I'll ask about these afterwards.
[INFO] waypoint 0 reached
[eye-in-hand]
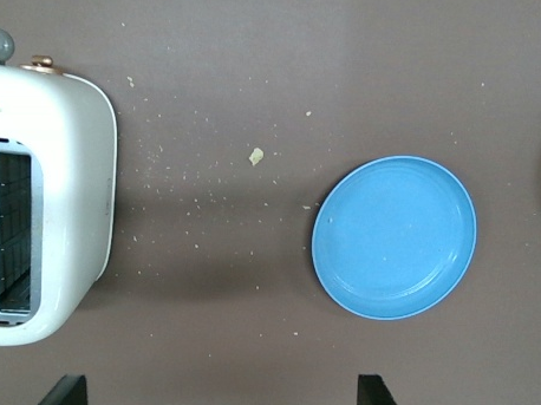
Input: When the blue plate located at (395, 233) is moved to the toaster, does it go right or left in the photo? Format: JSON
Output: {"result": "left"}
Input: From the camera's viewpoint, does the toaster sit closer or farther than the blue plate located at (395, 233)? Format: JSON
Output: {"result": "closer"}
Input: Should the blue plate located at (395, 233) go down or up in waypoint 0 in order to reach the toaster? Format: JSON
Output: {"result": "up"}
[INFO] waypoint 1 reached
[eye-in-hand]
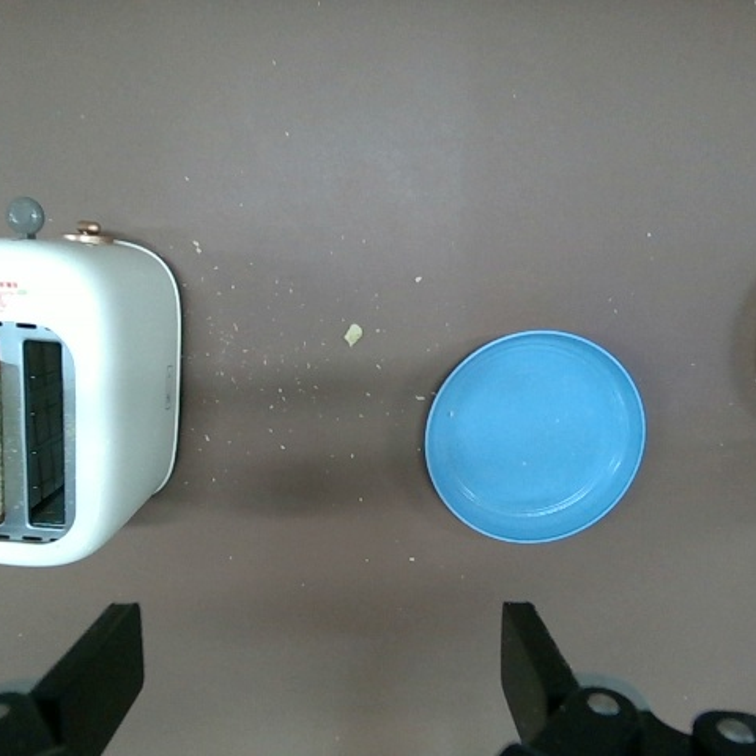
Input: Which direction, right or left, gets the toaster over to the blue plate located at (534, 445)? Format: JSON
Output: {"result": "right"}
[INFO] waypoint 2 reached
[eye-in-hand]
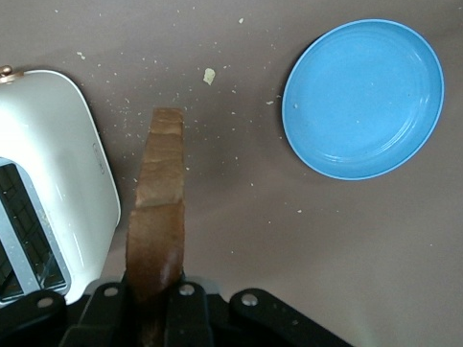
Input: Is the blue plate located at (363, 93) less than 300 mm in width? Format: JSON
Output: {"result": true}
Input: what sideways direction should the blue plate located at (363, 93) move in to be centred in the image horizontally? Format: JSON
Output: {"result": "left"}
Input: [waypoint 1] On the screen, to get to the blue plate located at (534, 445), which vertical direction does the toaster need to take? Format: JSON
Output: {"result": "down"}
